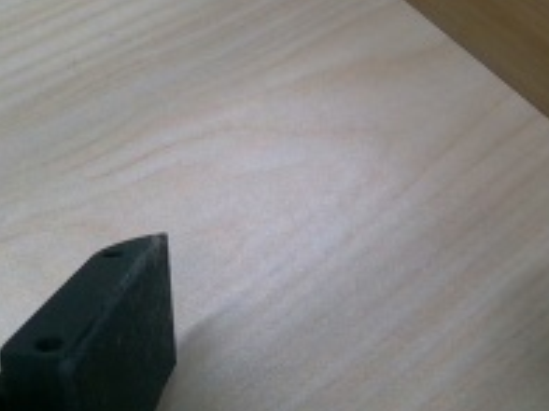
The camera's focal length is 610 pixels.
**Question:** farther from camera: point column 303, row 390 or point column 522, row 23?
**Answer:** Point column 522, row 23.

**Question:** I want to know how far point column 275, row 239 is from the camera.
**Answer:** 0.118 meters.

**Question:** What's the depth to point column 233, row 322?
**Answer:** 0.109 meters.

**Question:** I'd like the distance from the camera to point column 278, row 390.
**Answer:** 0.102 meters.

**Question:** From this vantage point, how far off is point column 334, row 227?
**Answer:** 0.119 meters.

